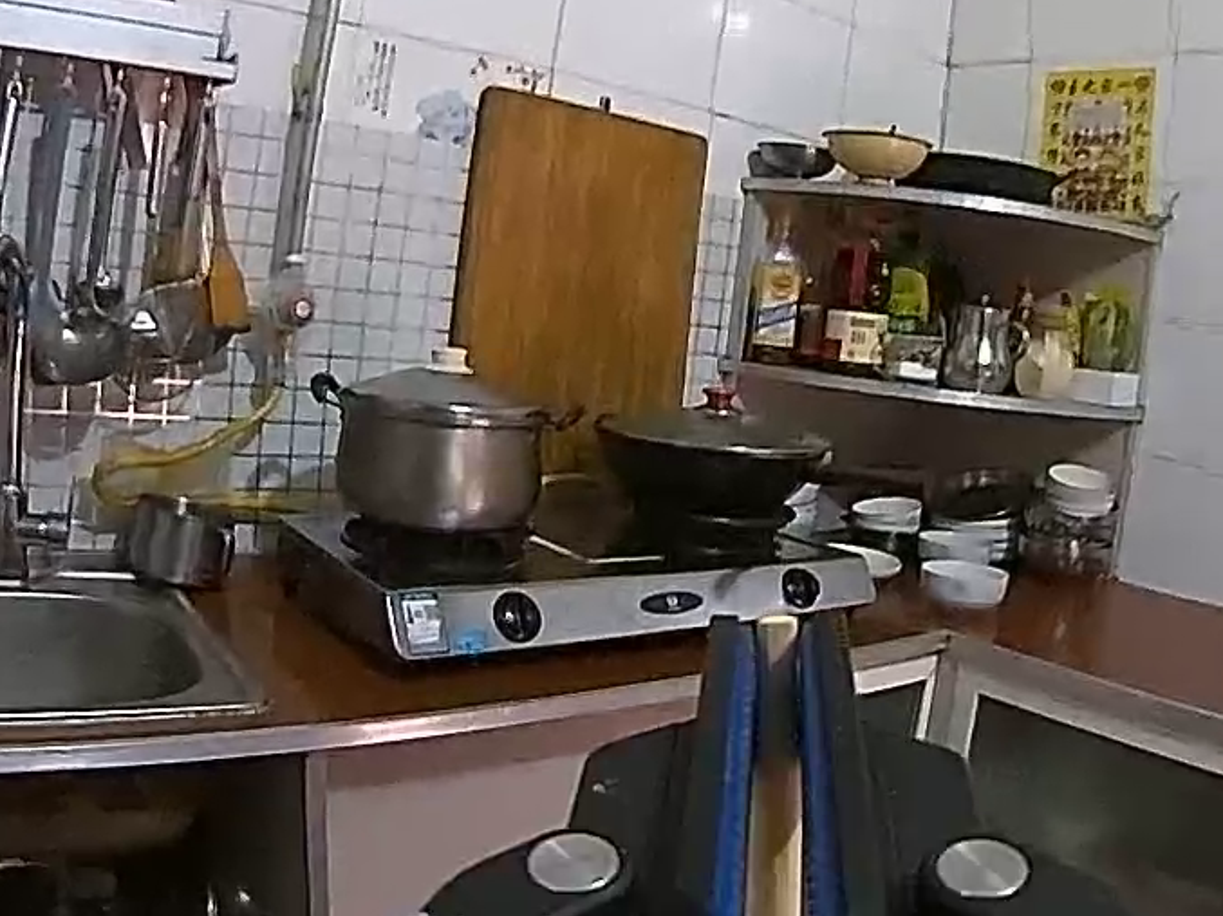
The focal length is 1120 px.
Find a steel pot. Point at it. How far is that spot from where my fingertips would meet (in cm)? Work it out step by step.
Where the fingertips would meet: pixel (771, 668), depth ~ 13.1 cm
Steel pot: pixel (436, 452), depth ~ 118.7 cm
Ahead = object depth - fingertip depth = 118.7 - 13.1 = 105.6 cm
Right of the fingertips ~ -36.9 cm
Down from the fingertips ~ 4.8 cm
Total distance = sqrt(ahead**2 + right**2 + down**2) = sqrt(105.6**2 + (-36.9)**2 + 4.8**2) = 112.0 cm
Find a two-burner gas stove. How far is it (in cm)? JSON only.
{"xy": [597, 575], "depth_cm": 122.8}
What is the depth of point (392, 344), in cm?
152.9
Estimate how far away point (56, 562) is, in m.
1.15
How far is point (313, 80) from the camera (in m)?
1.38
